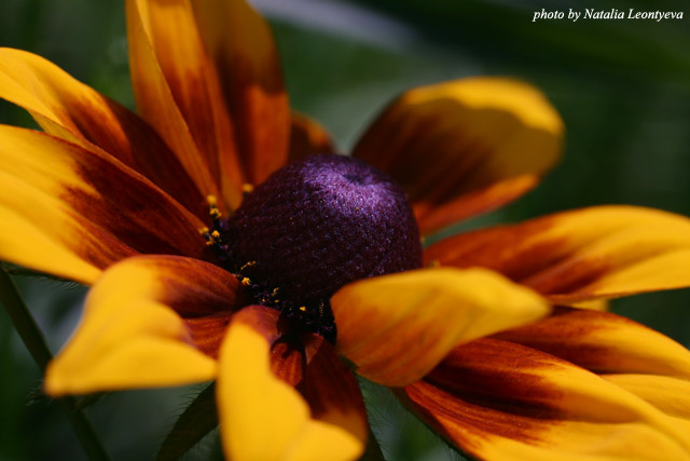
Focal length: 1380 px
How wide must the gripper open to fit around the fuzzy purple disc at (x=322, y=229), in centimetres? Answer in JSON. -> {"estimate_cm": 1.9}
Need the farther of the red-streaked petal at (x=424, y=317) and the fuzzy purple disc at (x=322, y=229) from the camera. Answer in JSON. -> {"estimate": "fuzzy purple disc"}
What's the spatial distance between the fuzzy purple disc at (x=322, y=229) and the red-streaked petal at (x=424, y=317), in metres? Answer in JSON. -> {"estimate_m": 0.027}
